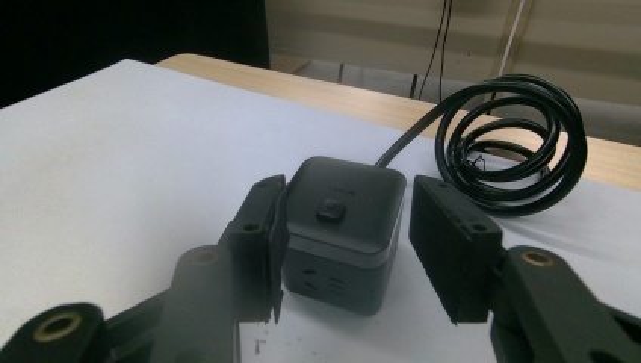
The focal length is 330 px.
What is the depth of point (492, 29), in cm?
116.4
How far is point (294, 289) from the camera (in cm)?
18.6
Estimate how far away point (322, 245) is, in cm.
14.9
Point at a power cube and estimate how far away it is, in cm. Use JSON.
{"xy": [343, 227], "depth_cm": 15.0}
